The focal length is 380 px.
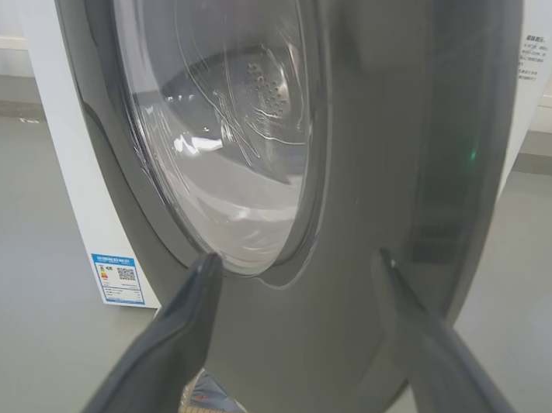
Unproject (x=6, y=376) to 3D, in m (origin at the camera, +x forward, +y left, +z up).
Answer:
(0.574, 0.382, -0.242)

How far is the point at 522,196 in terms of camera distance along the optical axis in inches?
43.35

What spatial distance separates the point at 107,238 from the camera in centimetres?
58.0

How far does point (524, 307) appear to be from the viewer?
0.727 metres

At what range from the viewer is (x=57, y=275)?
0.746 meters

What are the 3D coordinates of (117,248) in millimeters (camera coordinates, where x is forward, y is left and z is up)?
(589, 232, -62)

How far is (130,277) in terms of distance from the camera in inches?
24.37

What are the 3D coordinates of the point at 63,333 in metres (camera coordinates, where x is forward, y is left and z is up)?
(0.640, 0.337, -0.203)

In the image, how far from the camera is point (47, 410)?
0.535m

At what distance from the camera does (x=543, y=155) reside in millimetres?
1212

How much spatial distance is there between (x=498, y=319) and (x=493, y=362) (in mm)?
111

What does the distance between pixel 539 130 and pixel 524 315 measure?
3.290ft

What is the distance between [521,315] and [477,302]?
0.082 metres

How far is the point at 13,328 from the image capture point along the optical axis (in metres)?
0.644

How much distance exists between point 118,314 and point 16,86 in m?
1.113

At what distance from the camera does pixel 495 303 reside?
0.735m
